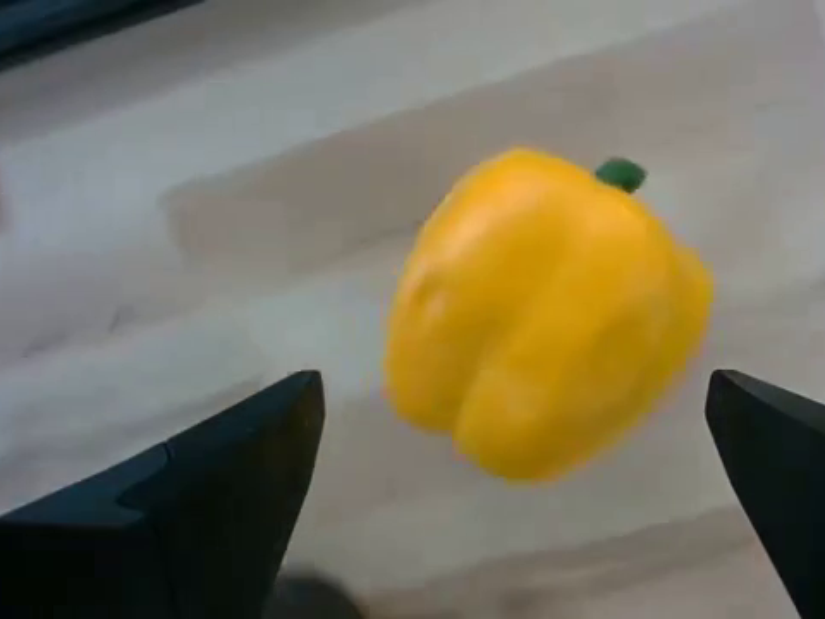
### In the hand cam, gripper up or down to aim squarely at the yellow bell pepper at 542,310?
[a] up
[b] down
a

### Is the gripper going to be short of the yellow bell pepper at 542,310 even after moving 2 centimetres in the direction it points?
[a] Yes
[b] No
b

